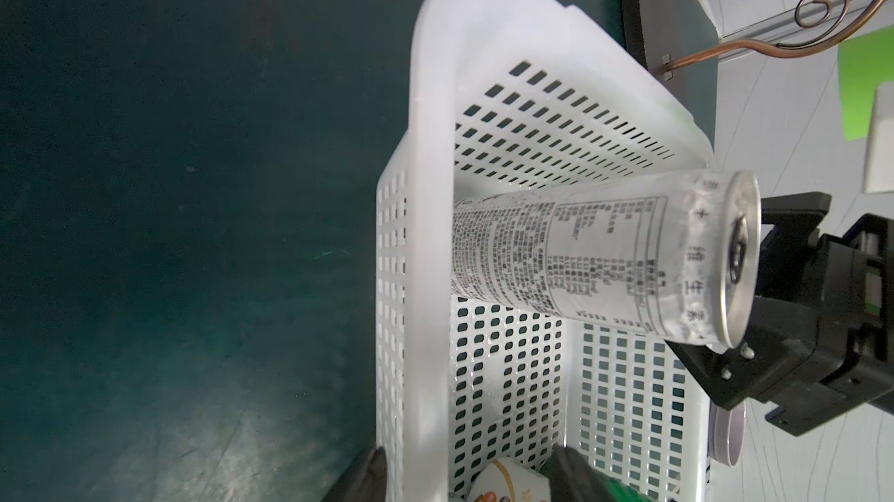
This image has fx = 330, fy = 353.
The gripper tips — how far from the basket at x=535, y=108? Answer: I estimate 0.131 metres.
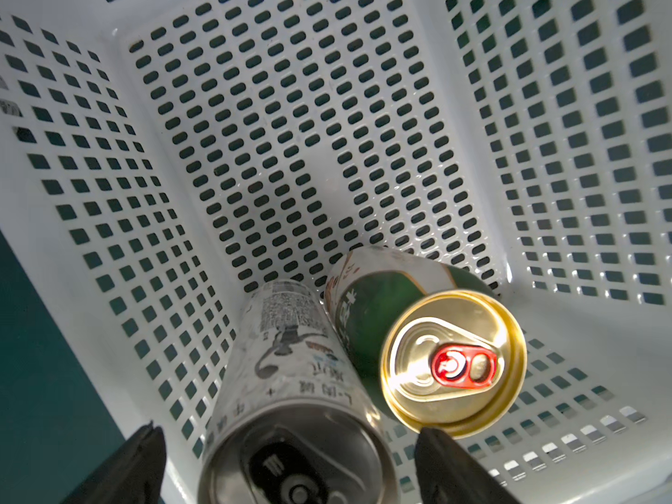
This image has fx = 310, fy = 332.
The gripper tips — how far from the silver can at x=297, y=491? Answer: I estimate 0.015 metres.
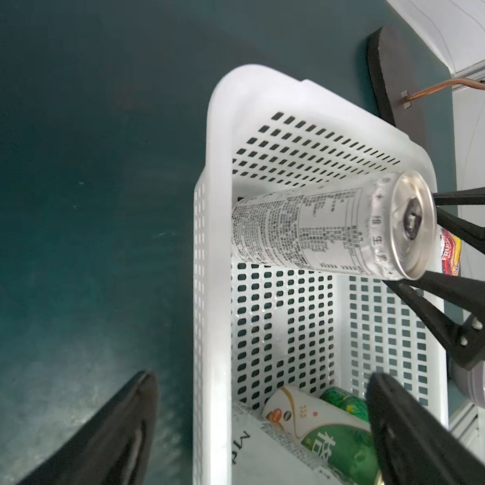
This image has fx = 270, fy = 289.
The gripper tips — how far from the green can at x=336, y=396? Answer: I estimate 0.228 metres.
